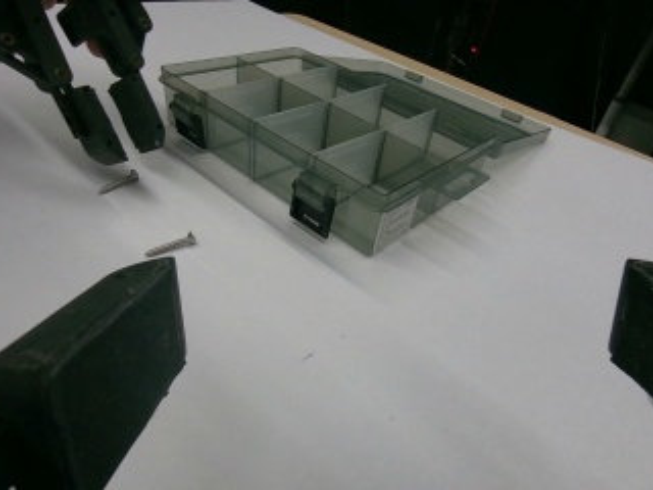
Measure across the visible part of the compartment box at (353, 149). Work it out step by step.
Real size ≈ 21.4 cm
Edges: (161, 76), (468, 193)
Apparent size = sqrt((468 - 161)^2 + (193 - 76)^2) = 329 px
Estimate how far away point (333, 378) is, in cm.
17.7
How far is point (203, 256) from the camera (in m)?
0.22
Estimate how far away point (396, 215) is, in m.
0.23
